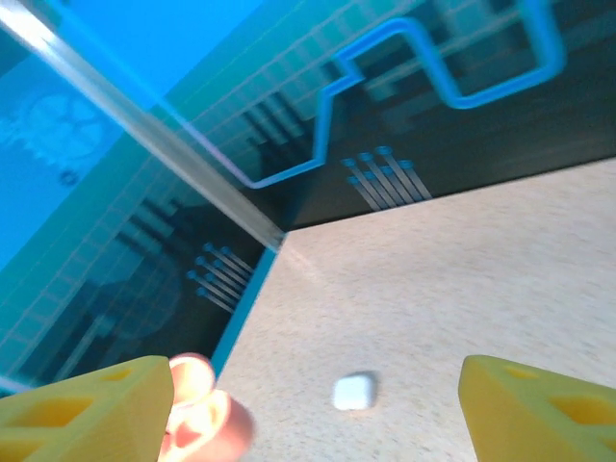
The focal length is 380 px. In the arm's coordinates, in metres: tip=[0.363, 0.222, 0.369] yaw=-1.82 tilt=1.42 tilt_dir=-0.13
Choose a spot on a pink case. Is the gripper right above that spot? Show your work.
Pink case: at (200, 415)
Going straight down, the gripper lands: below the picture
Error right in the picture ≈ -0.086 m
Error up in the picture ≈ 0.029 m
Picture right, in the arm's axes = (cos(yaw), sin(yaw)) = (cos(-1.82), sin(-1.82)) = (-0.247, -0.969)
Picture up, in the arm's axes = (-sin(yaw), cos(yaw)) = (0.969, -0.247)
Move = error right * picture right + error up * picture up = -0.086 * (-0.247, -0.969) + 0.029 * (0.969, -0.247) = (0.049, 0.076) m
Target = tip + move = (0.363, 0.222) + (0.049, 0.076) = (0.412, 0.298) m
Length of the move = sqrt(0.049^2 + 0.076^2) = 0.090 m
Lined up (within 0.02 m)? 0.090 >= 0.02, so no
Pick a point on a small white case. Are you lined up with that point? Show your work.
Small white case: at (353, 391)
Going straight down, the gripper lands: below the picture
Error right in the picture ≈ -0.194 m
Error up in the picture ≈ 0.217 m
Picture right, in the arm's axes = (cos(yaw), sin(yaw)) = (cos(-1.82), sin(-1.82)) = (-0.247, -0.969)
Picture up, in the arm's axes = (-sin(yaw), cos(yaw)) = (0.969, -0.247)
Move = error right * picture right + error up * picture up = -0.194 * (-0.247, -0.969) + 0.217 * (0.969, -0.247) = (0.258, 0.134) m
Target = tip + move = (0.363, 0.222) + (0.258, 0.134) = (0.621, 0.356) m
Length of the move = sqrt(0.258^2 + 0.134^2) = 0.291 m
Lined up (within 0.02 m)? 0.291 >= 0.02, so no
